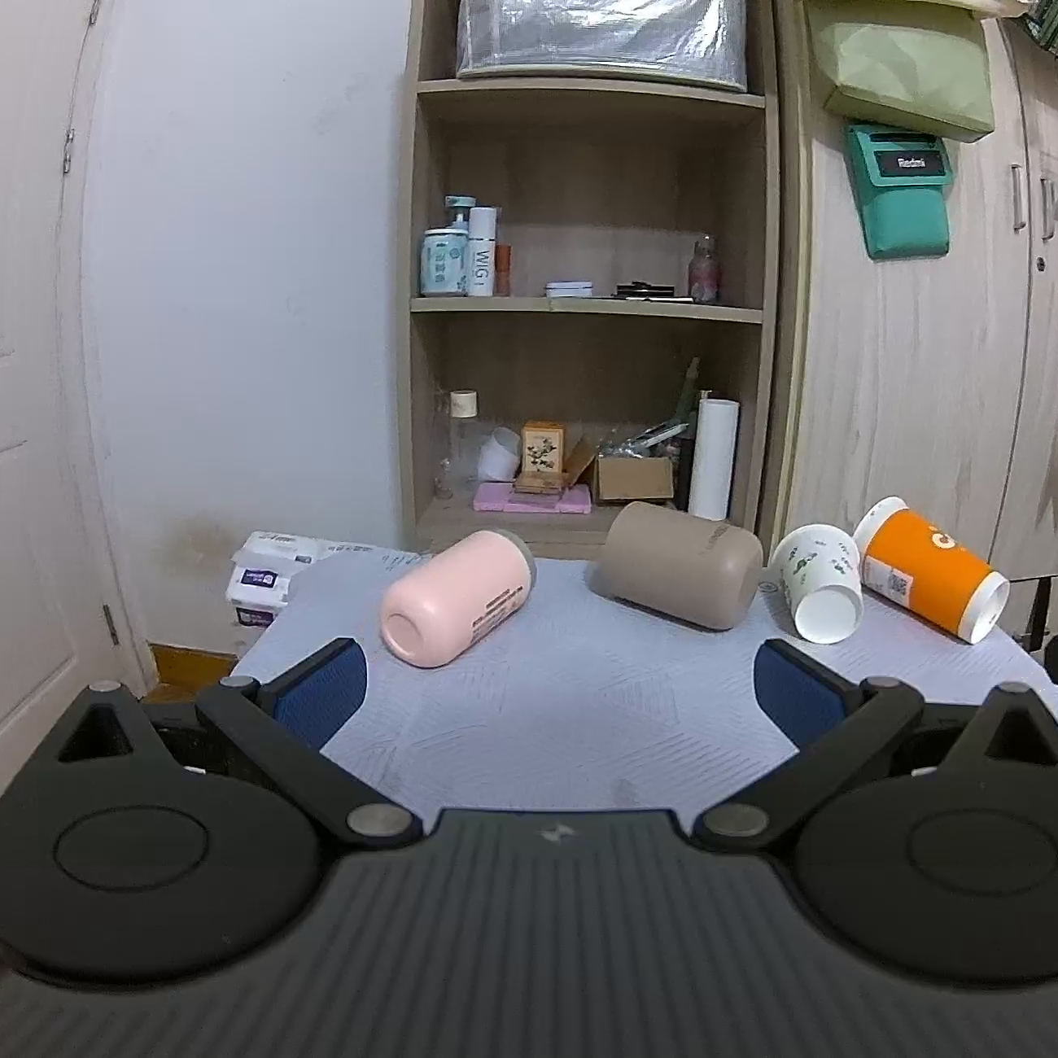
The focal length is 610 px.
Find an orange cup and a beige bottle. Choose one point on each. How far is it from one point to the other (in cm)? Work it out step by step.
Orange cup: at (914, 563), depth ~ 42.3 cm
Beige bottle: at (688, 567), depth ~ 40.5 cm
Gap across the image ~ 19.7 cm
Depth gap = 42.3 - 40.5 = 1.8 cm
Total distance = sqrt(gap across the image**2 + depth gap**2) = sqrt(19.7**2 + 1.8**2) = 19.8 cm
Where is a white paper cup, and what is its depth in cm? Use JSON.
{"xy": [815, 560], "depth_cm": 41.6}
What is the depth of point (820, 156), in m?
0.60
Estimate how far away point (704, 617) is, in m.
0.41
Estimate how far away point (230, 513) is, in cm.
119.3
